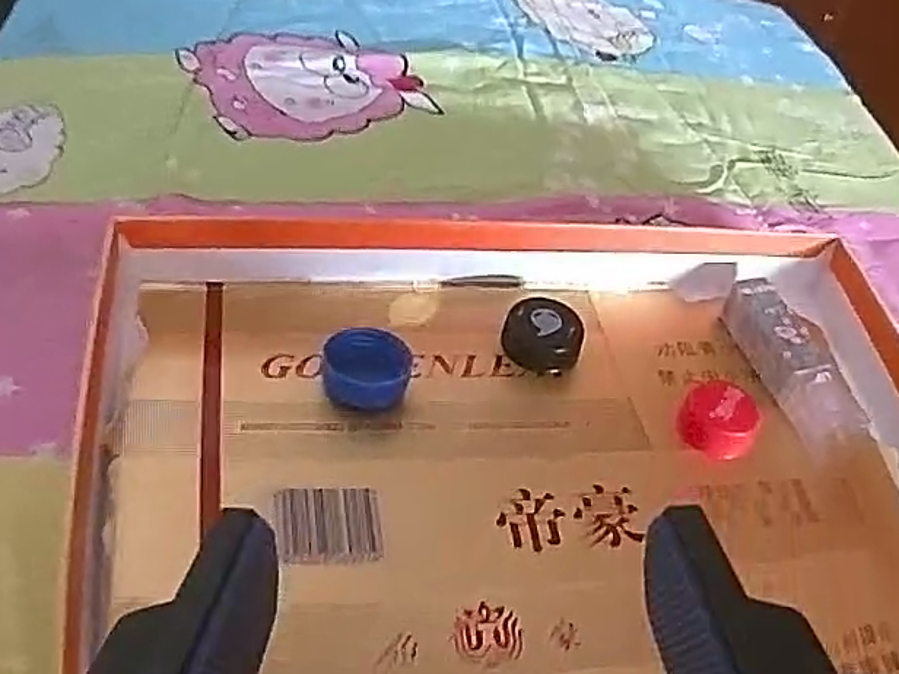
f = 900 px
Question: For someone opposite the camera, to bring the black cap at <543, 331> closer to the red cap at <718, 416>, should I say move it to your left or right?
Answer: left

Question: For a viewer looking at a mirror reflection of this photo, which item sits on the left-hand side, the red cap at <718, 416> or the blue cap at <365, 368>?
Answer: the red cap

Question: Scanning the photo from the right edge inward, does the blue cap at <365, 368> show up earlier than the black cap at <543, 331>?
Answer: no

